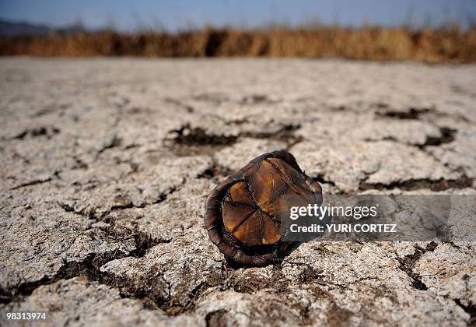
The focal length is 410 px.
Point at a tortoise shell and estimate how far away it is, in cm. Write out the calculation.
Position in the image: (257, 208)
Endpoints: (222, 251), (295, 159)
Size in the image = √((295 − 222)² + (251 − 159)²) = 117 px
True size ≈ 11.5 cm
Distance = focal length × true size ÷ size in the image = 410 × 11.5 ÷ 117 = 40.3 cm
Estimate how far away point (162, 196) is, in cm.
51.5
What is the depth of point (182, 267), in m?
0.40
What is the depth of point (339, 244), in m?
0.43
